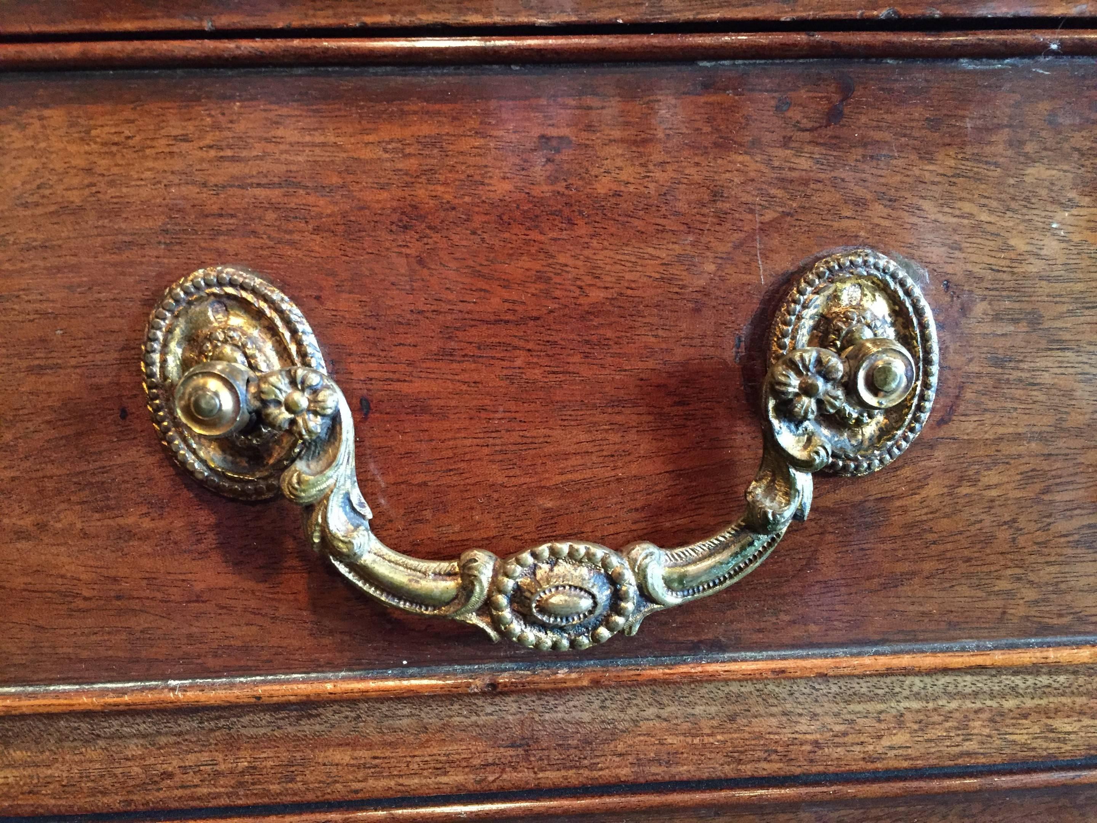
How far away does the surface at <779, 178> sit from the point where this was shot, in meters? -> 0.176 meters
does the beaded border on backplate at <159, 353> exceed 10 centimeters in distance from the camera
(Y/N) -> Y
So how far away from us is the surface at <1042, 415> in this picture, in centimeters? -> 18.7 centimeters
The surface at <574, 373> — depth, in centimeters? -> 18.0 centimeters
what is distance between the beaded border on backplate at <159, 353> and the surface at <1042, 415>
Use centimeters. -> 15.8 centimeters
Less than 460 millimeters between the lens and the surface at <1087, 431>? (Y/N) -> Y
